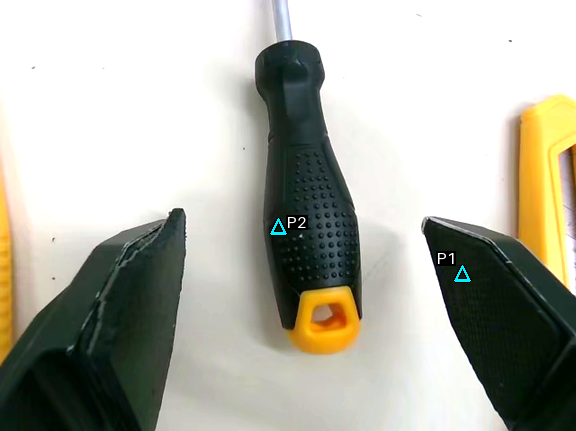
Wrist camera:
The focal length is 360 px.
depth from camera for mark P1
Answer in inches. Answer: Mark P1 appears at a camera distance of 3.1 in.
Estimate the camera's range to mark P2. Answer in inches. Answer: Mark P2 is at a depth of 3.8 in.
